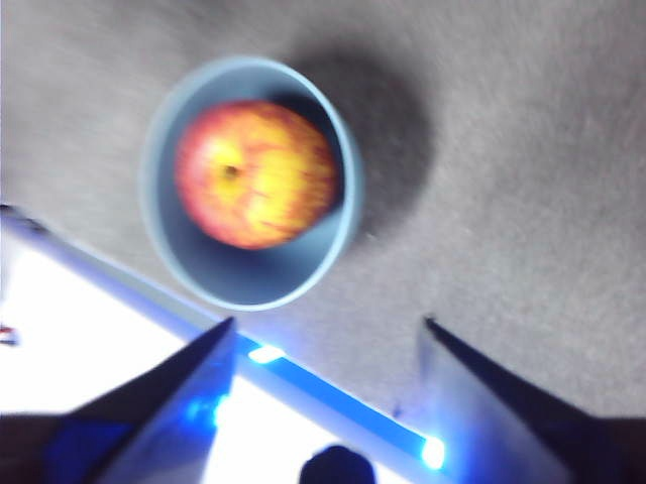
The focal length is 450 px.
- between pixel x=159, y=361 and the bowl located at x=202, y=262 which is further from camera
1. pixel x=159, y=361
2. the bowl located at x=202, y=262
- 1. pixel x=159, y=361
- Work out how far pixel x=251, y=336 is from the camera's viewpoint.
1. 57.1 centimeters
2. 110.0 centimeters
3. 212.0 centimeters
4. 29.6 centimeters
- 4. 29.6 centimeters
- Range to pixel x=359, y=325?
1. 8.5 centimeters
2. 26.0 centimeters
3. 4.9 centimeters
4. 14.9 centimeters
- 2. 26.0 centimeters
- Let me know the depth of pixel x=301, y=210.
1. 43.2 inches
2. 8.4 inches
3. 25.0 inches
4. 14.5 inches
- 2. 8.4 inches
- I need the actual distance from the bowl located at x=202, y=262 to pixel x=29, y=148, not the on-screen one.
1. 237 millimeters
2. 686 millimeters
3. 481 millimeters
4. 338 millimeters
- 1. 237 millimeters
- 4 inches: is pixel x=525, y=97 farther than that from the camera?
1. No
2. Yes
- 2. Yes
